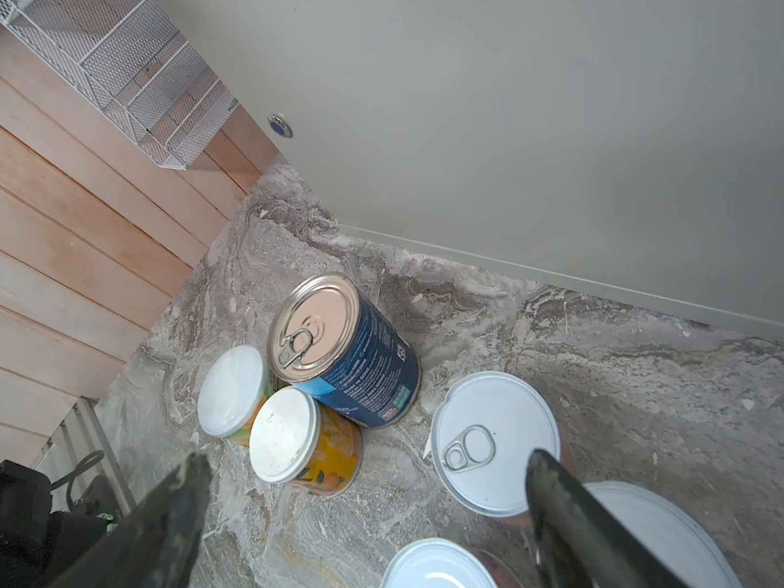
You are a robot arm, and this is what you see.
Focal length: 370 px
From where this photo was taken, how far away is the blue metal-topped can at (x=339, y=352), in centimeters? 25.5 cm.
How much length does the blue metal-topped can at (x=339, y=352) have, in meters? 0.132 m.
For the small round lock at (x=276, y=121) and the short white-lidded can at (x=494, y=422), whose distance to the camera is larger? The small round lock.
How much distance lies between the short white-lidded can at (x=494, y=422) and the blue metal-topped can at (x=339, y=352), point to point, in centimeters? 10.5 cm.
